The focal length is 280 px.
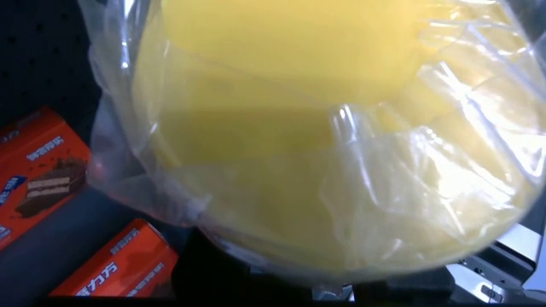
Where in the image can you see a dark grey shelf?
(82, 223)

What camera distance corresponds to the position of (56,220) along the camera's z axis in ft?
0.994

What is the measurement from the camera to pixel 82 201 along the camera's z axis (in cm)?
31.7

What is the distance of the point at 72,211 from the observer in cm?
31.0

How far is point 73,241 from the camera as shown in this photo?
0.979 feet

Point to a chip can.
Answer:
[341, 111]
